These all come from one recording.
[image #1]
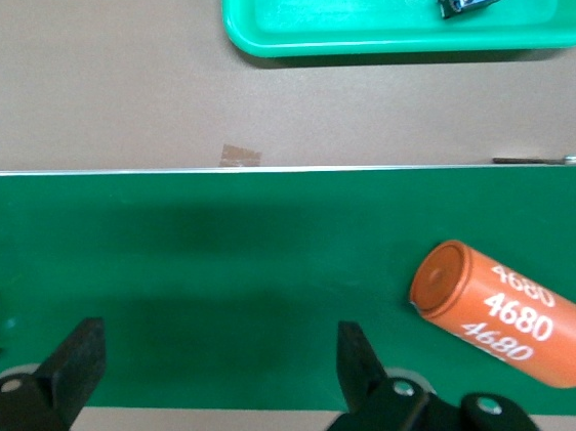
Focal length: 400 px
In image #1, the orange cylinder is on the right.
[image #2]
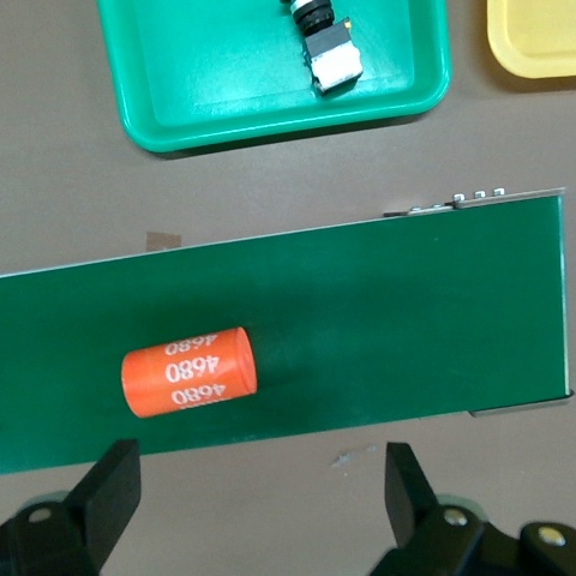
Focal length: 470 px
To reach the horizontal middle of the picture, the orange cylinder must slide right.
